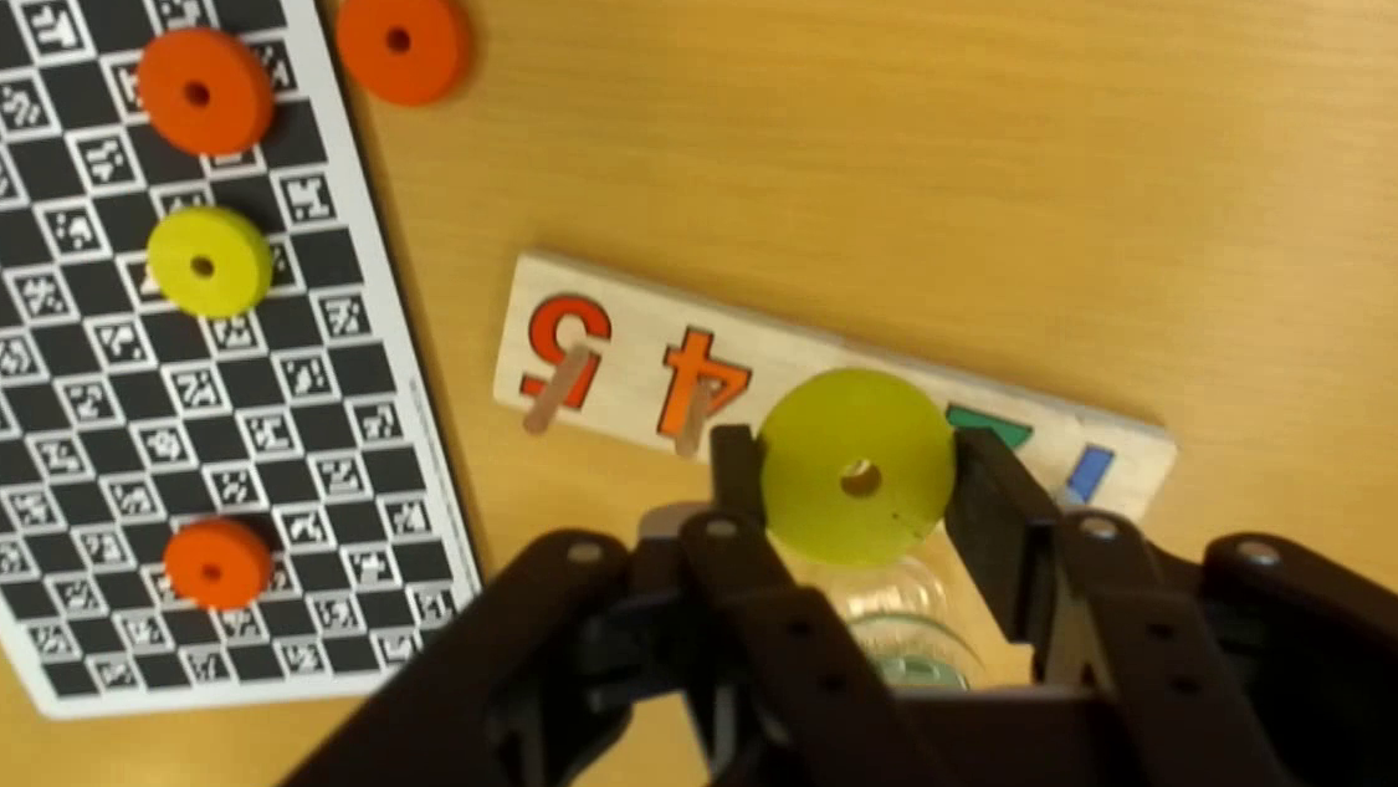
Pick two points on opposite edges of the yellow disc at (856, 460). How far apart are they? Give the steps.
True span ≈ 3.7 cm
Opposite edges: (856, 368), (856, 567)
Apparent span = 567 - 368 = 199 px
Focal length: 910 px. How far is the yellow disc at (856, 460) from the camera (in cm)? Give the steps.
Distance from the camera = focal length × true span / apparent span = 910 × 3.7 / 199 = 16.9 cm
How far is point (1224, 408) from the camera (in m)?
0.287
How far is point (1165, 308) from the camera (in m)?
0.276
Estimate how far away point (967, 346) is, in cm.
28.9
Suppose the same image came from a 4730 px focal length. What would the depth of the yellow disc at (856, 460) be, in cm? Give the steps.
Distance from the camera = focal length × true span / apparent span = 4730 × 3.7 / 199 = 87.9 cm
